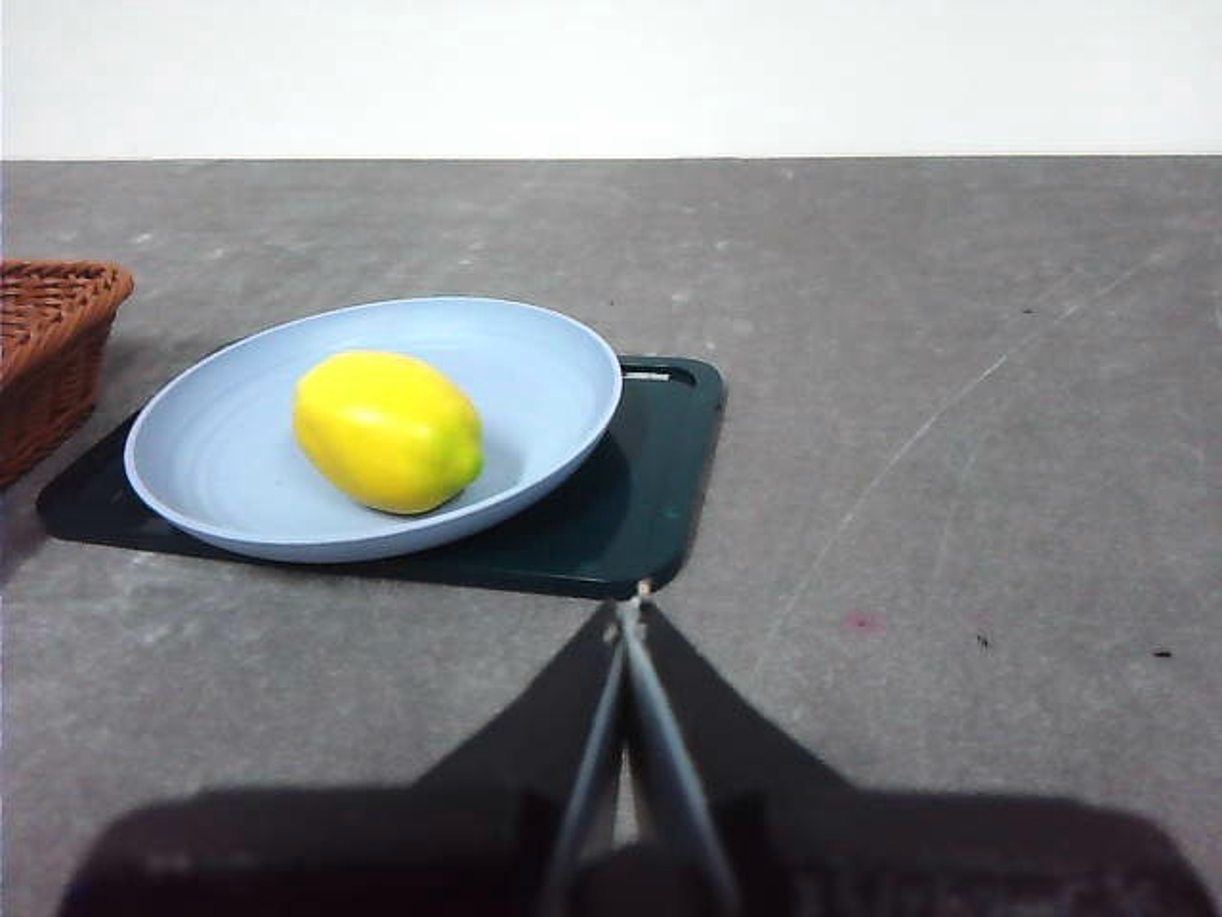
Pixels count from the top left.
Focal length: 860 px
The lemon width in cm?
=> 7.2
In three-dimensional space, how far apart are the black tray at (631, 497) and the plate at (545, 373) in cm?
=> 9.2
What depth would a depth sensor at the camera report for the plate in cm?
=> 40.2
